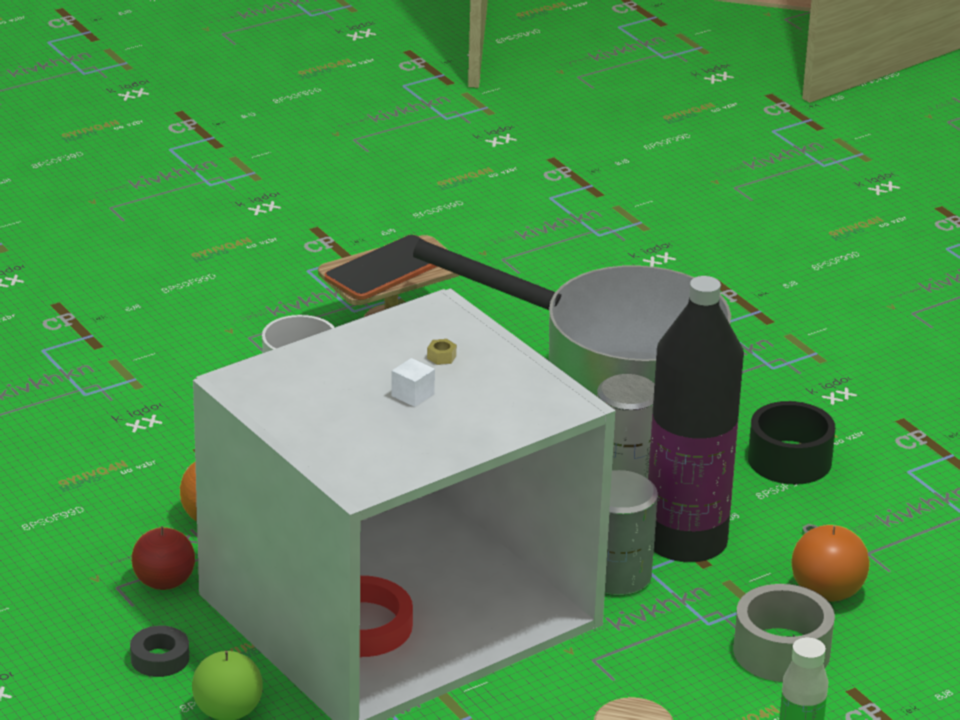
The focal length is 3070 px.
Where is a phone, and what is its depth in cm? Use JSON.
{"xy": [379, 269], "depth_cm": 350.4}
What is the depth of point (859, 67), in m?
4.08
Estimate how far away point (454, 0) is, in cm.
428.9
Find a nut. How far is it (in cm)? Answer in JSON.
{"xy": [441, 351], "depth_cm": 301.0}
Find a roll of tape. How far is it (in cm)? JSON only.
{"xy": [780, 614], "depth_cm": 308.6}
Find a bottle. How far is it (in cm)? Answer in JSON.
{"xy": [695, 428], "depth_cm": 309.6}
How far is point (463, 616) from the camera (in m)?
3.08
